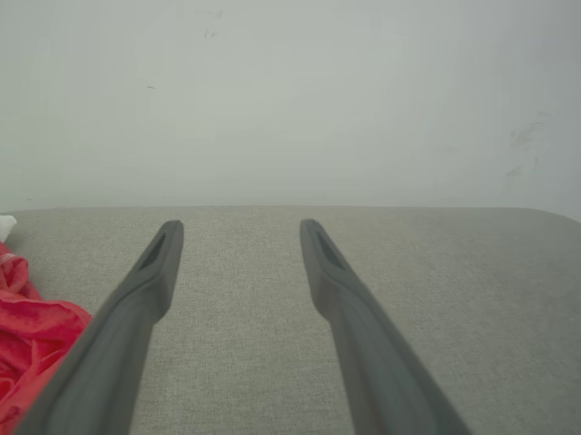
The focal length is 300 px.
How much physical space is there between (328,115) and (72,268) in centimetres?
50.8

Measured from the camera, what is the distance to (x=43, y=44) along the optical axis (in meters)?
0.419

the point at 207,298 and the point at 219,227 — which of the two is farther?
the point at 219,227

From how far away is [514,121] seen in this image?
2.341 ft

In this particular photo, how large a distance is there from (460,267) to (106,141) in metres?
0.605

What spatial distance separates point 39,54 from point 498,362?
28.92 inches

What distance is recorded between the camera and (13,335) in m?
0.176

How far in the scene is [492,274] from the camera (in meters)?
0.386

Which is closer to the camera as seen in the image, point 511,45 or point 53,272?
point 53,272

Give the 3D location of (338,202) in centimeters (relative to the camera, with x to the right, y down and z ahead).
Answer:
(10.7, -3.5, 70.3)

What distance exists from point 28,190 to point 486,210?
2.931 feet

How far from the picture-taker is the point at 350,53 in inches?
21.79

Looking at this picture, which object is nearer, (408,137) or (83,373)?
(83,373)

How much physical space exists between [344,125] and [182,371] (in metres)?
0.539

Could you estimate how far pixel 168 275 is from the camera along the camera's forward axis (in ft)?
0.271

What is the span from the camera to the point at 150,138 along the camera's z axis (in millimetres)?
532

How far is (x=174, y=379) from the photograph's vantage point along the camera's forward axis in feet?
0.696

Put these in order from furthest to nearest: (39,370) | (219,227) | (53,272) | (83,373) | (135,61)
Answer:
(135,61) > (219,227) > (53,272) > (39,370) > (83,373)

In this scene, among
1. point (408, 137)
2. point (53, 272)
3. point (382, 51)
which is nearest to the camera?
point (53, 272)

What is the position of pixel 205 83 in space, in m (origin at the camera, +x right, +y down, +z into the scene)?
(-0.155, -0.244, 0.513)

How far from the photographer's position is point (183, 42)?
47.4cm

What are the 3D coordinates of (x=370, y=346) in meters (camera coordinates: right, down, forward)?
(0.016, 0.027, 0.064)

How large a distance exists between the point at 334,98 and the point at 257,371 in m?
0.514
